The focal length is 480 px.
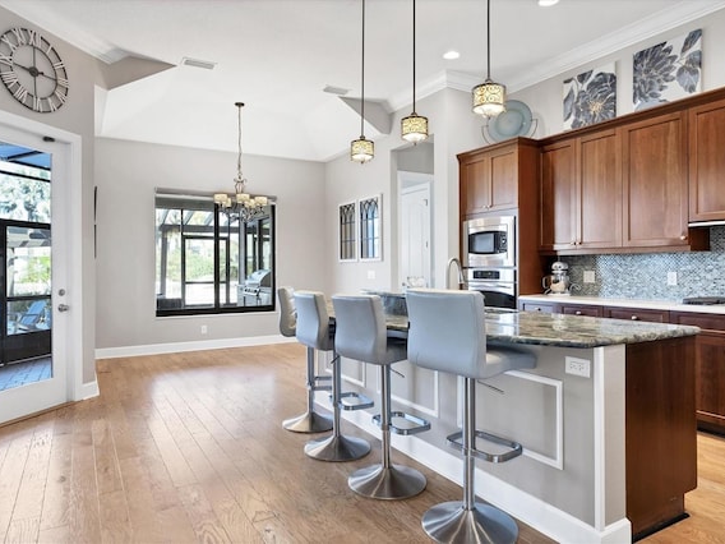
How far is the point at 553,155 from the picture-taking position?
15.6 ft

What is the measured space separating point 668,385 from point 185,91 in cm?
575

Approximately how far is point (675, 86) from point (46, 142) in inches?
208

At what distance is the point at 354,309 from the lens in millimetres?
2605

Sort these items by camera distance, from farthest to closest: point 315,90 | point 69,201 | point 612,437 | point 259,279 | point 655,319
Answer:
point 259,279 > point 315,90 > point 69,201 > point 655,319 > point 612,437

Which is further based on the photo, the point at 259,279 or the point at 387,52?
the point at 259,279

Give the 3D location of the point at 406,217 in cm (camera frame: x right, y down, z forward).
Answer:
(68, -84, 743)

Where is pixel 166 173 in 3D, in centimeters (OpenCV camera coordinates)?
(-279, -141, 682)

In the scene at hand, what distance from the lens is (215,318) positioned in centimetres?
720

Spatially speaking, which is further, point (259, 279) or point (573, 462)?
point (259, 279)

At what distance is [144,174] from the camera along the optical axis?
665 cm

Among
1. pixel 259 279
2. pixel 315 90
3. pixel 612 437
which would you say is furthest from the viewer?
pixel 259 279

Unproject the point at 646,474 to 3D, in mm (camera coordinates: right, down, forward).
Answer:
(1238, 882, 2119)

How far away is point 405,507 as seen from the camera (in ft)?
7.92

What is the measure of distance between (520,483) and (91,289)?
4.14 m

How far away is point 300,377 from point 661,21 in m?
4.66

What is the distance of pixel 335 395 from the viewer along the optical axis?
3.20 meters

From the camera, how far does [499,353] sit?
2163 mm

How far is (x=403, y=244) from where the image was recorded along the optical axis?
7.41 metres

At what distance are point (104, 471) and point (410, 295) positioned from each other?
2153mm

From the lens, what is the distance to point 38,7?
377 centimetres

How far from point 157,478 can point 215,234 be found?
16.4 feet

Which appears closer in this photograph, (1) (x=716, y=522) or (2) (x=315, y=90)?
(1) (x=716, y=522)
